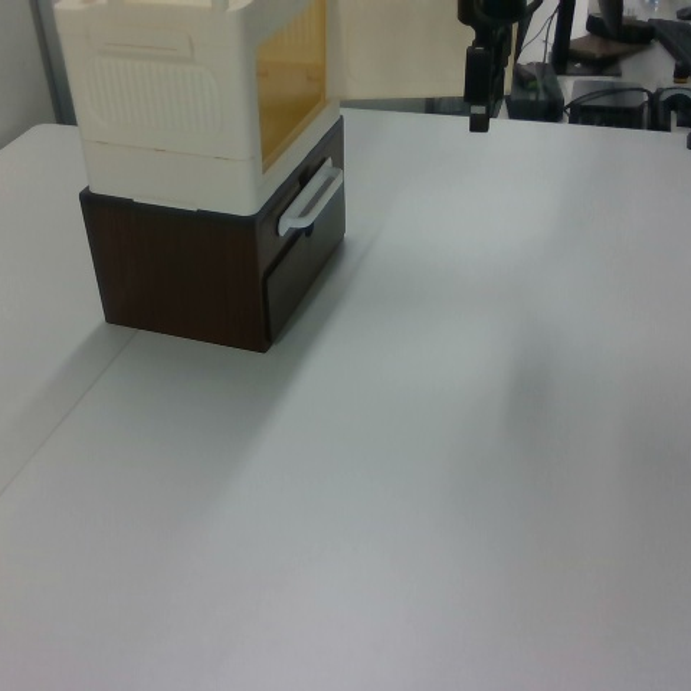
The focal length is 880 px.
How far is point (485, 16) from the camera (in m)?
0.949
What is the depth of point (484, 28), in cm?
95.7
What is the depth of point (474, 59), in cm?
95.1
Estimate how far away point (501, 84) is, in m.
1.071
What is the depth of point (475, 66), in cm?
95.6
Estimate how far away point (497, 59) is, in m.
0.981
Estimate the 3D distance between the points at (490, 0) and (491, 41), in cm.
4.3
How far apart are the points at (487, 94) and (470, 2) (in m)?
0.099
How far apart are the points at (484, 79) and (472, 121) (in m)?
0.061
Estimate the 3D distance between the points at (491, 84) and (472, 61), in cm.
4.4
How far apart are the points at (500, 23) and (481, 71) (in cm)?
5.5
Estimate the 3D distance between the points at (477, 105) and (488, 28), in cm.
8.4
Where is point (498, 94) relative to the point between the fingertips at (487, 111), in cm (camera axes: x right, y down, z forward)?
2.1, -2.8, 2.6
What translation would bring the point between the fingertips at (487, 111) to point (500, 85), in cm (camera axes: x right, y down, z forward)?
2.0, -3.7, 1.9
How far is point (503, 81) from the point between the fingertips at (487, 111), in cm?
4.9
